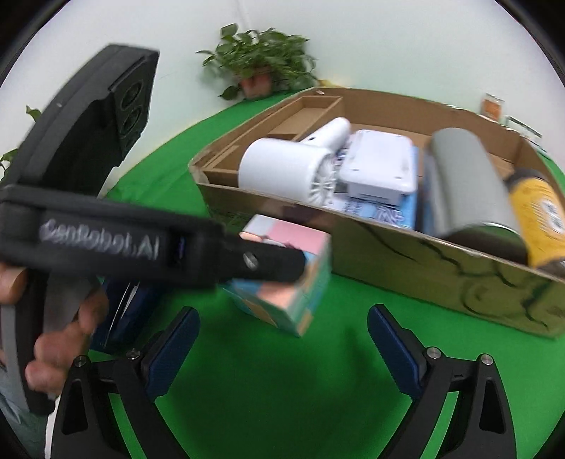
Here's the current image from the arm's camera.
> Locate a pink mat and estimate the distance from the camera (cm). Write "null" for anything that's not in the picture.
null
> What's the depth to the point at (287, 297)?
From where the picture was taken, the point at (287, 297) is about 13 cm away.
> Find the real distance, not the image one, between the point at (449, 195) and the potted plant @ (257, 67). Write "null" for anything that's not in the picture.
The Euclidean distance from the point at (449, 195) to the potted plant @ (257, 67) measures 93 cm.
